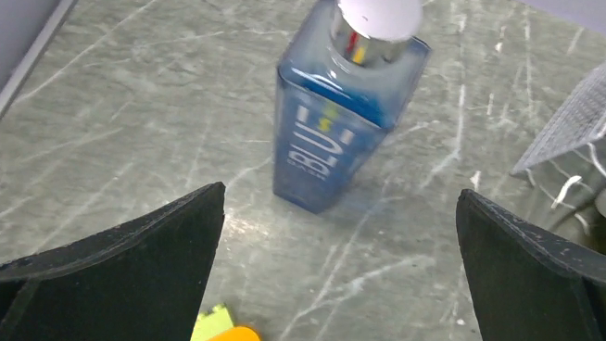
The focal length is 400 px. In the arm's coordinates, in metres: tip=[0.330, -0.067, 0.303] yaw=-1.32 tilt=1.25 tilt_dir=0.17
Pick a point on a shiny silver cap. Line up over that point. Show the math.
Shiny silver cap: pixel (377, 20)
Where the gripper would land: (282, 257)
Gap right in the picture ≈ 0.007 m
Gap up in the picture ≈ 0.061 m
Picture right, in the arm's axes = (cos(yaw), sin(yaw)) = (cos(-1.32), sin(-1.32)) = (0.248, -0.969)
Picture up, in the arm's axes = (-sin(yaw), cos(yaw)) = (0.969, 0.248)
Move = gap right · picture right + gap up · picture up = 0.007 · (0.248, -0.969) + 0.061 · (0.969, 0.248) = (0.061, 0.008) m
Goal = tip + move = (0.330, -0.067) + (0.061, 0.008) = (0.391, -0.059) m
Length of the move = √(0.061² + 0.008²) = 0.062 m
Lined up before the move (within 0.02 m)? 0.062 ≥ 0.02, so no
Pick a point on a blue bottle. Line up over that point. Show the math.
Blue bottle: pixel (352, 62)
Where the gripper would land: (282, 257)
Gap right in the picture ≈ 0.004 m
Gap up in the picture ≈ 0.055 m
Picture right, in the arm's axes = (cos(yaw), sin(yaw)) = (cos(-1.32), sin(-1.32)) = (0.248, -0.969)
Picture up, in the arm's axes = (-sin(yaw), cos(yaw)) = (0.969, 0.248)
Move = gap right · picture right + gap up · picture up = 0.004 · (0.248, -0.969) + 0.055 · (0.969, 0.248) = (0.054, 0.010) m
Goal = tip + move = (0.330, -0.067) + (0.054, 0.010) = (0.384, -0.057) m
Length of the move = √(0.054² + 0.010²) = 0.055 m
Lined up before the move (within 0.02 m)? 0.055 ≥ 0.02, so no
